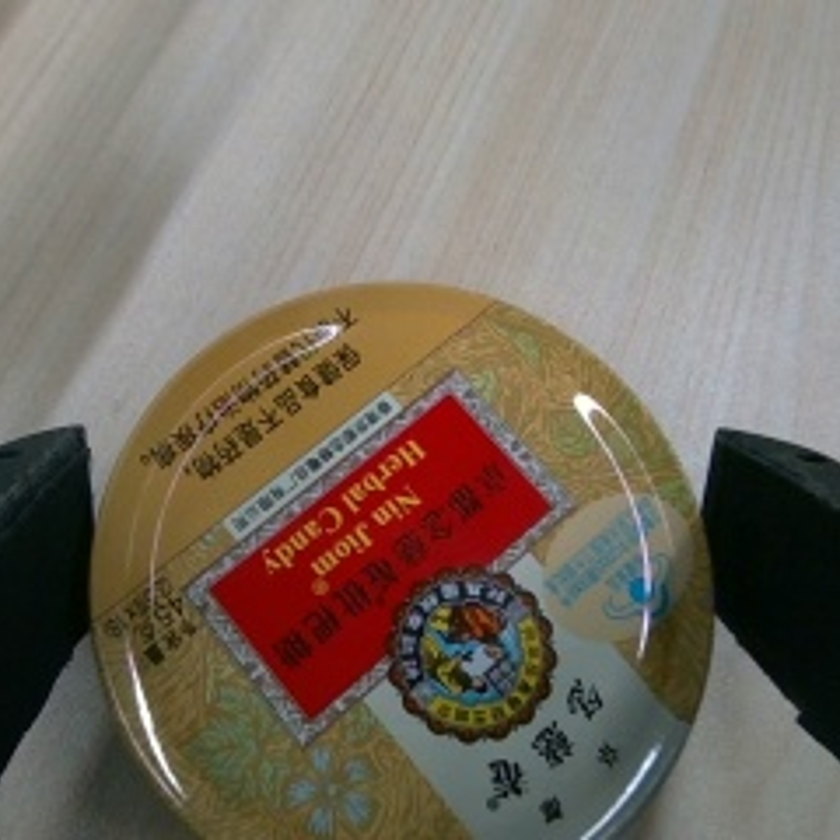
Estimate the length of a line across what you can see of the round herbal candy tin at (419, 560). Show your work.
True size ≈ 6.9 cm
Edges: (96, 560), (705, 560)
Apparent size = 705 - 96 = 609 px
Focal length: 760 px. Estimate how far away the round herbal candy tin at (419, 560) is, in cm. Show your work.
Distance from the camera = focal length * true size / apparent size = 760 * 6.9 / 609 = 8.6 cm
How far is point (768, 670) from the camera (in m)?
0.082
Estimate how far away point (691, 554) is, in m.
0.087
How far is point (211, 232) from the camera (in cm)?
12.1
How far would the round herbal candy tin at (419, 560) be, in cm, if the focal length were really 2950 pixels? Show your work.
Distance from the camera = focal length * true size / apparent size = 2950 * 6.9 / 609 = 33.4 cm
